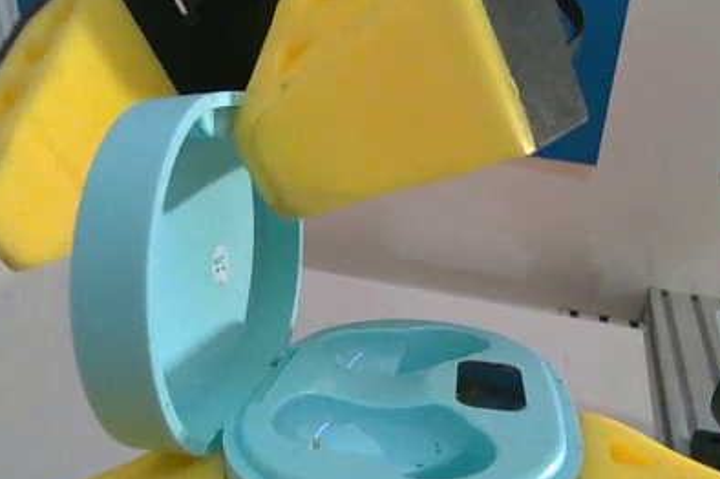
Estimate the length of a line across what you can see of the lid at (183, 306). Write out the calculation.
Physical size ≈ 3.5 cm
Edge pixels: (176, 449), (195, 95)
Size in the image = √((195 - 176)² + (449 - 95)²) = 355 px
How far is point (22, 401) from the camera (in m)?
0.538
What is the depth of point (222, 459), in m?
0.076
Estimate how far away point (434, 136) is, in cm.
9.2
